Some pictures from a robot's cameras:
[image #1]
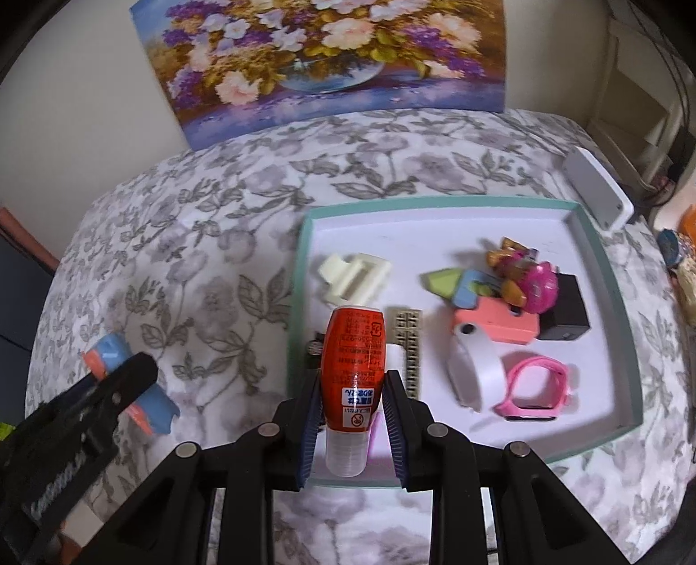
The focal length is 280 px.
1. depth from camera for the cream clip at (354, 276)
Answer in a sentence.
The estimated depth of the cream clip at (354, 276) from the camera is 217 mm.
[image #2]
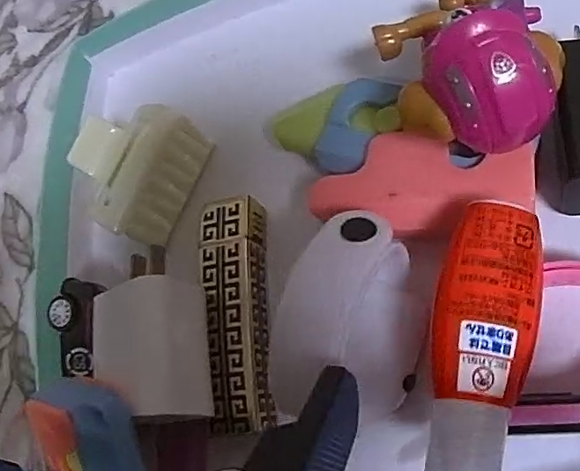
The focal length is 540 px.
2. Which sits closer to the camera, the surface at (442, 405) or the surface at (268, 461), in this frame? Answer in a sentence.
Of the surface at (442, 405) and the surface at (268, 461), the camera is closer to the surface at (268, 461).
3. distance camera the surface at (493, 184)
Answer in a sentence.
Looking through the camera, the surface at (493, 184) is about 147 mm away.
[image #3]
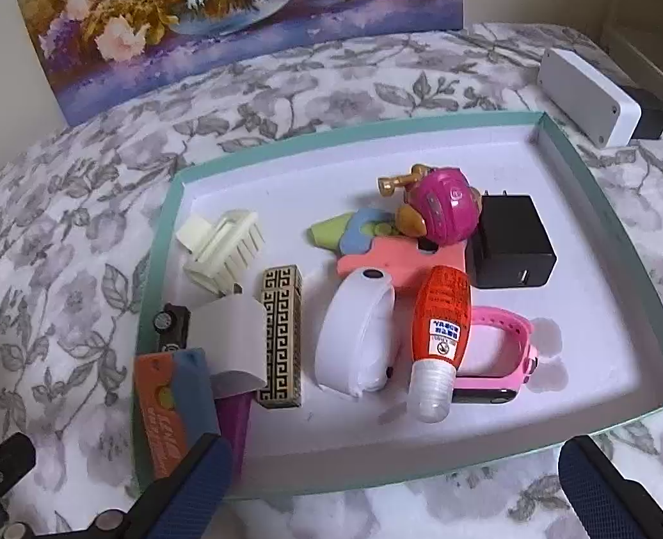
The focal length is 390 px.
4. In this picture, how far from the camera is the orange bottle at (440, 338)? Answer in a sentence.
In this image, the depth of the orange bottle at (440, 338) is roughly 162 mm.
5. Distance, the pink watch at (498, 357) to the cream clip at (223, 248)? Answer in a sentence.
Measured point to point, the pink watch at (498, 357) and the cream clip at (223, 248) are 167 mm apart.
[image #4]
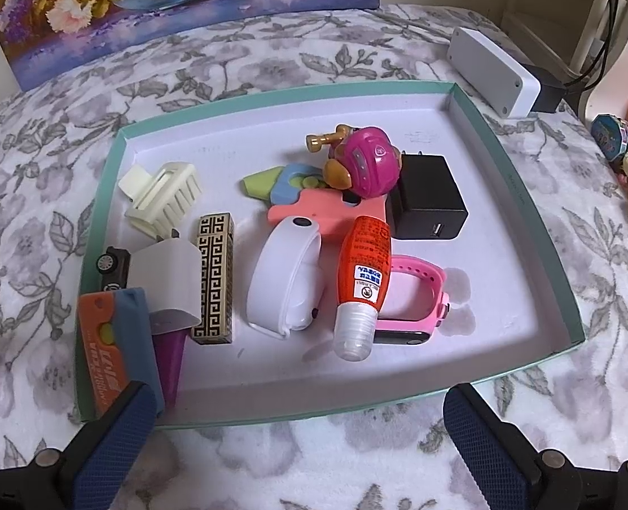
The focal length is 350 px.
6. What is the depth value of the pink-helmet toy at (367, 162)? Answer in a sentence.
From the look of it, the pink-helmet toy at (367, 162) is 177 mm from the camera.
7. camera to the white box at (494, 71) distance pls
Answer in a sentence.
The depth at the white box at (494, 71) is 269 mm.
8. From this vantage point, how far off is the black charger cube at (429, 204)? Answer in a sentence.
The depth at the black charger cube at (429, 204) is 194 mm.
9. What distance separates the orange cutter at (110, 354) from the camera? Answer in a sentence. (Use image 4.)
The z-distance from the camera to the orange cutter at (110, 354) is 137 mm.
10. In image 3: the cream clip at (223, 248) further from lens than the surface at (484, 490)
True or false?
True
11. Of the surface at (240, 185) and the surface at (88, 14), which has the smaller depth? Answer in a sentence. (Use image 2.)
Between the surface at (240, 185) and the surface at (88, 14), the one that comes first in depth is the surface at (240, 185).
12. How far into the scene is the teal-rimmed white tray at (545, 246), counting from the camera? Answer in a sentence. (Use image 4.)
The camera is separated from the teal-rimmed white tray at (545, 246) by 189 mm.
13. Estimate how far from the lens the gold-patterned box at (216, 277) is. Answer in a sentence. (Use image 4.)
The gold-patterned box at (216, 277) lies at roughly 191 mm from the camera.
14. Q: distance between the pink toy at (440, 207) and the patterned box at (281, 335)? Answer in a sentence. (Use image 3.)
The pink toy at (440, 207) and the patterned box at (281, 335) are 104 mm apart.
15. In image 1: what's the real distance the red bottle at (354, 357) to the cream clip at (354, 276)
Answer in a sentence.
A straight line from the red bottle at (354, 357) to the cream clip at (354, 276) would be 116 mm long.
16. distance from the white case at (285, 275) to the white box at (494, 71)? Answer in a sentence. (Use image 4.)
The distance from the white case at (285, 275) to the white box at (494, 71) is 289 mm.
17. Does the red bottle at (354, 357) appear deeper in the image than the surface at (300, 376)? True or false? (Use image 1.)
False
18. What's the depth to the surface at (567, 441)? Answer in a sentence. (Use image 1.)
The camera is separated from the surface at (567, 441) by 140 mm.
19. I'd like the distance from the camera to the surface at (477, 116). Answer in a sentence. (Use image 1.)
The distance between the lens and the surface at (477, 116) is 352 mm.
